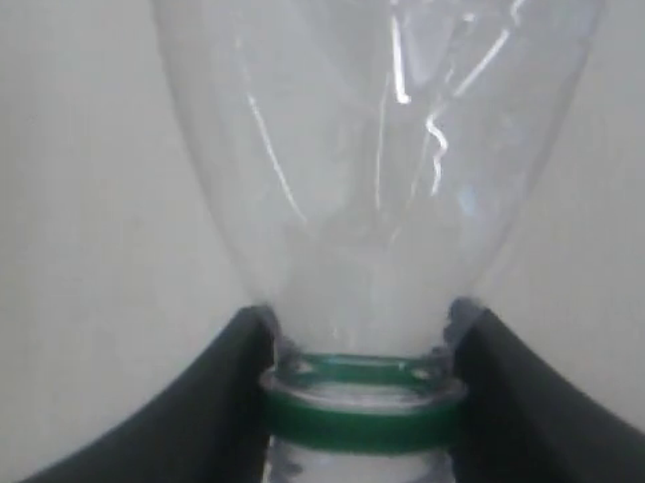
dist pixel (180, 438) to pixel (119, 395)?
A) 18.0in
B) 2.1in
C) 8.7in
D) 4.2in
C
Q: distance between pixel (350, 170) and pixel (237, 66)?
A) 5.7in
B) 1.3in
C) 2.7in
C
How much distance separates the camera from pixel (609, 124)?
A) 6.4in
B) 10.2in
B
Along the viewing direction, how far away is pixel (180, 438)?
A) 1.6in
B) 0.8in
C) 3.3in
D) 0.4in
C
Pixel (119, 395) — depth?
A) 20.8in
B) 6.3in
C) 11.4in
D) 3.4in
C
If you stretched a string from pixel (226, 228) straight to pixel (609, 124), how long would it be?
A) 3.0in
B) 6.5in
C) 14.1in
B
